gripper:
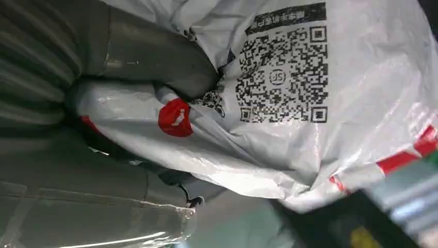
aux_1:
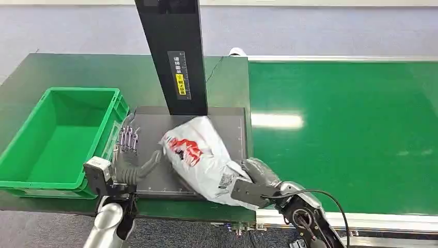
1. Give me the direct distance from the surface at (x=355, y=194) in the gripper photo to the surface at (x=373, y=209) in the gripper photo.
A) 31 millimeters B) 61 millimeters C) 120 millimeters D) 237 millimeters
A
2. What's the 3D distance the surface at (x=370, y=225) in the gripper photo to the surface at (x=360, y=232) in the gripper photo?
18 millimeters
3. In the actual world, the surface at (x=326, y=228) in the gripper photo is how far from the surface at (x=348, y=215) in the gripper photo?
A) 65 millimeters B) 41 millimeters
B
